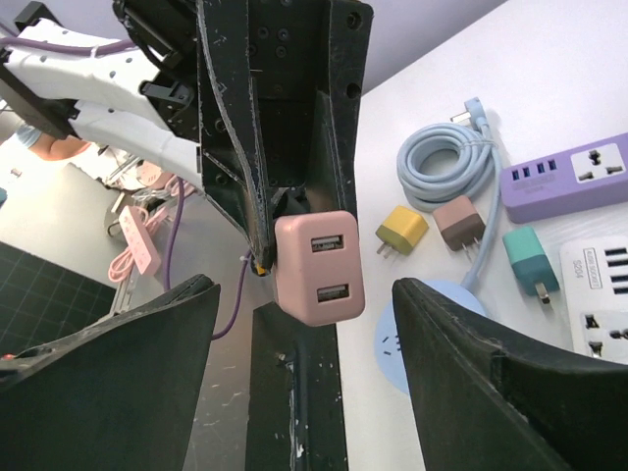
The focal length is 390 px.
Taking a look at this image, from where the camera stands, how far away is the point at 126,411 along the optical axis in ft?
0.245

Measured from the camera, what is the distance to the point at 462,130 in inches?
16.77

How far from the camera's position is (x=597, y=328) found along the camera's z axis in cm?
26.6

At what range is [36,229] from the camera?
223.2 centimetres

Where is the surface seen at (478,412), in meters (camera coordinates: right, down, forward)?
(0.032, 0.034, 0.073)

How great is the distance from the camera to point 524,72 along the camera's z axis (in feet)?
1.528

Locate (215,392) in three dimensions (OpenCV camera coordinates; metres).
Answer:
(-0.128, 0.213, 0.513)

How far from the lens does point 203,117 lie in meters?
0.190

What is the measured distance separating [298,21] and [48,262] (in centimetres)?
249.5

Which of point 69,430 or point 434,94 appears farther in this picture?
point 434,94

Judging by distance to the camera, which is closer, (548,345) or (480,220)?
(548,345)

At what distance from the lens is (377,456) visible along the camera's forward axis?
13.48 inches

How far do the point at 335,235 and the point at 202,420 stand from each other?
46.6 cm

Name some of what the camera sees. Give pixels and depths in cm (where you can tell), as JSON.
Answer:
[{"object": "purple strip", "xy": [569, 182], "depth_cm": 33.1}, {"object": "blue cable coil", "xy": [444, 157]}]

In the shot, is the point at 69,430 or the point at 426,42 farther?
the point at 426,42

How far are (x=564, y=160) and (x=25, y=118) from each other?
586mm

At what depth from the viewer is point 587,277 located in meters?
0.286

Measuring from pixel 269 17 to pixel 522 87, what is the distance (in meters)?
0.395
